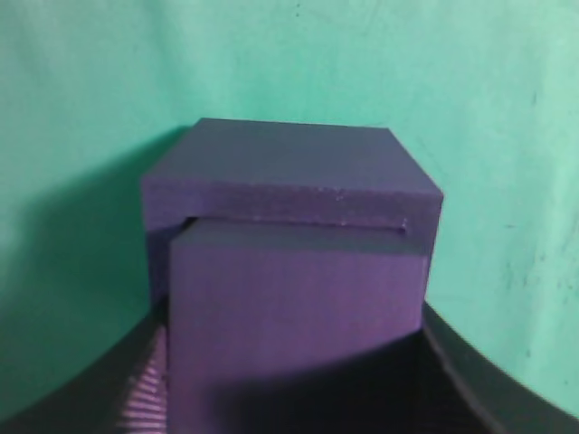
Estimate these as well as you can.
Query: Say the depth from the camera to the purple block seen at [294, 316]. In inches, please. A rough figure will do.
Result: 4
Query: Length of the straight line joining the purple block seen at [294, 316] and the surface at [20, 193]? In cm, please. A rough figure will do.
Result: 18
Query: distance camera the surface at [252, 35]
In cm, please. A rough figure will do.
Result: 20
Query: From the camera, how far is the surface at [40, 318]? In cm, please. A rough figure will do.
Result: 23
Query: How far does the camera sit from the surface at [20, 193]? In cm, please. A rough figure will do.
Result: 22
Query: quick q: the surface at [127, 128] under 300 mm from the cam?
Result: yep
